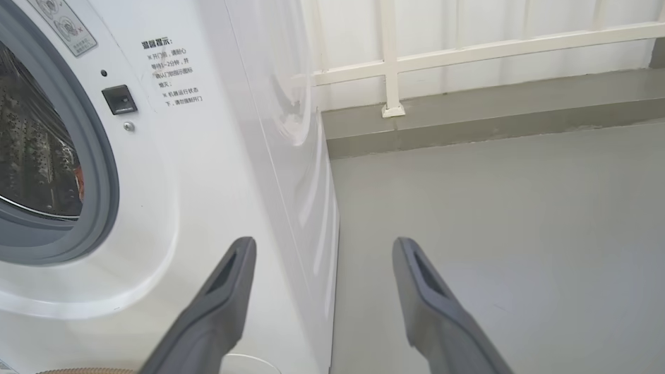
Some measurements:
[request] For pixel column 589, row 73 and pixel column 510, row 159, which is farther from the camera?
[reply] pixel column 589, row 73
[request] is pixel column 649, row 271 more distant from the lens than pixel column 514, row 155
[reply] Nope.
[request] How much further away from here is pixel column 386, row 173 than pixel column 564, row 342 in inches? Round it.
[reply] 19
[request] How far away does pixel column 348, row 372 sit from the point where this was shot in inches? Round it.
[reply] 20
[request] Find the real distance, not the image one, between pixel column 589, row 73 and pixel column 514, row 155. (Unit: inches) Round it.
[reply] 19
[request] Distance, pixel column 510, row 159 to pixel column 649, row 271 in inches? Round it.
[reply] 16
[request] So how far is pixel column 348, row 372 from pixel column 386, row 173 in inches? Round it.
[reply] 23
